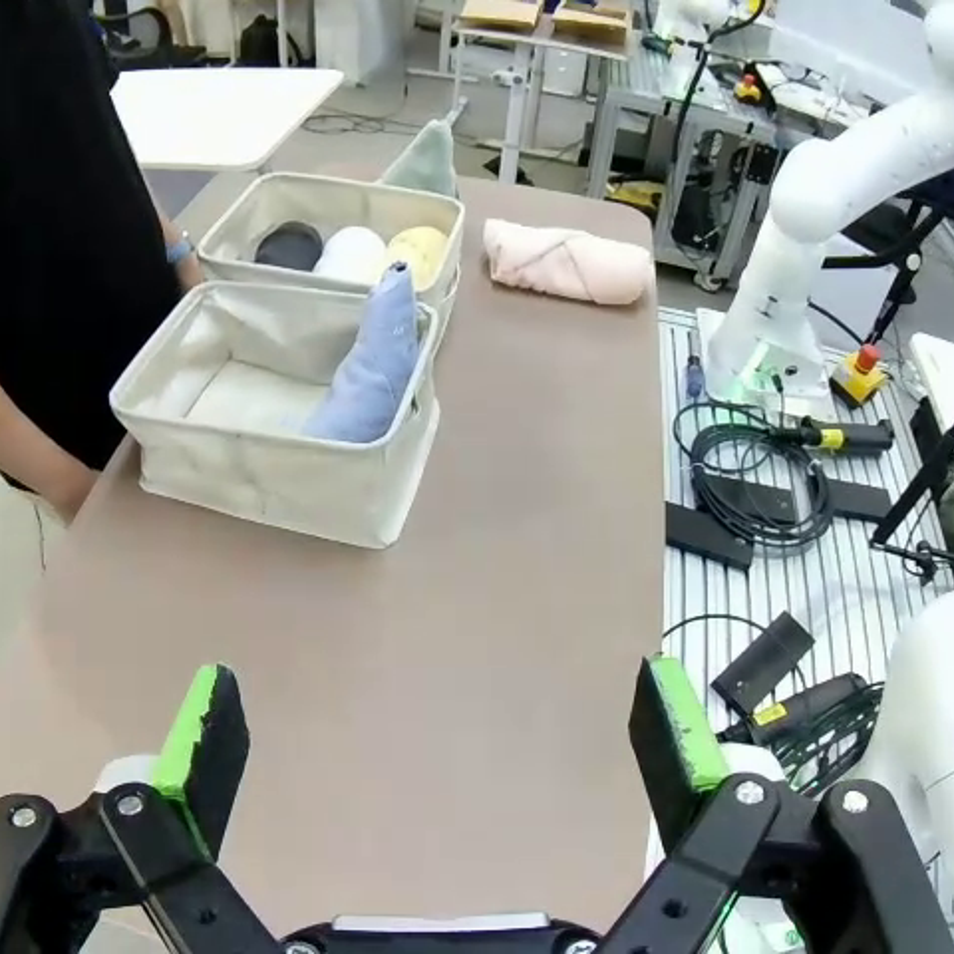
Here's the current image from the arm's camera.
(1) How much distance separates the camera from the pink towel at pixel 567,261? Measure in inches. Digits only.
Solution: 36.6
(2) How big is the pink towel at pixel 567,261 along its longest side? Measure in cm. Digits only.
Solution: 23.8
